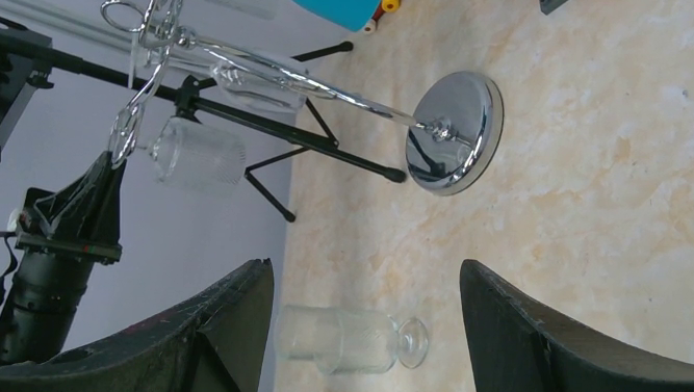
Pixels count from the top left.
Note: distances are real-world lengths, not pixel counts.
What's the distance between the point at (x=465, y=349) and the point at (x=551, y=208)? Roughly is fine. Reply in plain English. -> About 17 centimeters apart.
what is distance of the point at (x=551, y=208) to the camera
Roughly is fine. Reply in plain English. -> Maybe 39 centimeters.
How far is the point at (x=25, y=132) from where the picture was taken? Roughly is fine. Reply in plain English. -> The depth is 78 centimeters.
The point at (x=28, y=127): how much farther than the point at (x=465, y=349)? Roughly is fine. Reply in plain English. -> The gap is 34 centimeters.
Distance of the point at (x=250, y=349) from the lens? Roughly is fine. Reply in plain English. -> That's 12 centimeters.
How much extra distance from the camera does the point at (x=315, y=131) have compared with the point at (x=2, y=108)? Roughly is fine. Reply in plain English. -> by 38 centimeters
